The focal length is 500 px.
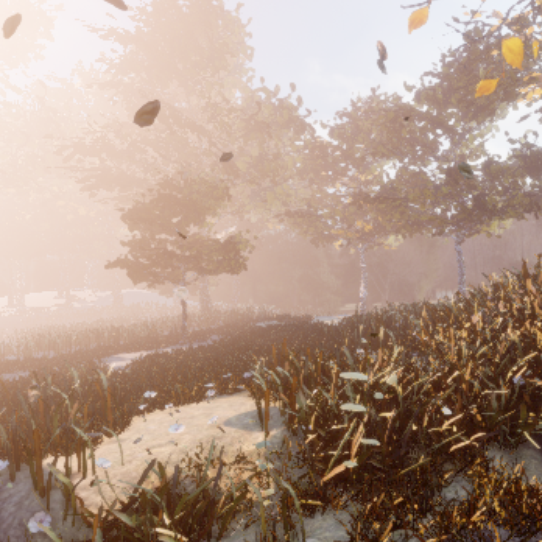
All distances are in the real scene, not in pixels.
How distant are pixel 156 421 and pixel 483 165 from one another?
26.3 m

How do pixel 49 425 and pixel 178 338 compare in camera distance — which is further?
pixel 178 338

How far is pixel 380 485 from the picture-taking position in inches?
308

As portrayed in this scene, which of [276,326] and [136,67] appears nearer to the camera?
[276,326]

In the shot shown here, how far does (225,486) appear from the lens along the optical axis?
840cm

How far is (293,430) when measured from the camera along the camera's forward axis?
9044 millimetres

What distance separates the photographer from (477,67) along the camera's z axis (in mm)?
33280

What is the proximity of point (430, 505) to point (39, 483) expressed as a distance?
5.53 m

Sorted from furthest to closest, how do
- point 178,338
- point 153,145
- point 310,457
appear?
1. point 153,145
2. point 178,338
3. point 310,457

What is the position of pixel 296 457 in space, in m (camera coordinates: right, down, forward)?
(0.48, 3.05, 8.31)

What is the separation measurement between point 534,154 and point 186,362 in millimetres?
25796

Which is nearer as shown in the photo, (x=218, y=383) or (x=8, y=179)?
(x=218, y=383)

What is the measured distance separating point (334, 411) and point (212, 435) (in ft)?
7.53

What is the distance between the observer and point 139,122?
483 centimetres

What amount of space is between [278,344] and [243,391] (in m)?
7.34

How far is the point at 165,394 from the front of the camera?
13210 millimetres

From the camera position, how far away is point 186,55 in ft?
134

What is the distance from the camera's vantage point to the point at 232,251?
89.0 ft

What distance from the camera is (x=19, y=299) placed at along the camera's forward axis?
82.8 m

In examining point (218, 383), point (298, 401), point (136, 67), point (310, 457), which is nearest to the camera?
point (310, 457)

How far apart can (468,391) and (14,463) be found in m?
8.08

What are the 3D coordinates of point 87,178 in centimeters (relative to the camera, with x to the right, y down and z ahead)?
(-1225, -650, 3743)

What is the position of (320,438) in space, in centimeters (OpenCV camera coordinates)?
(88, 281, 846)
